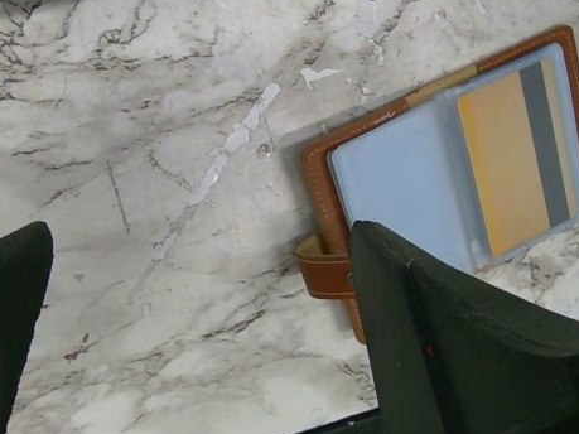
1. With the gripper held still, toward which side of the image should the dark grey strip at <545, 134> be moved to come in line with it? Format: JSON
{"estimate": "left"}
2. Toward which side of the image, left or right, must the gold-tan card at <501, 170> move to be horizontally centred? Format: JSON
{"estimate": "left"}
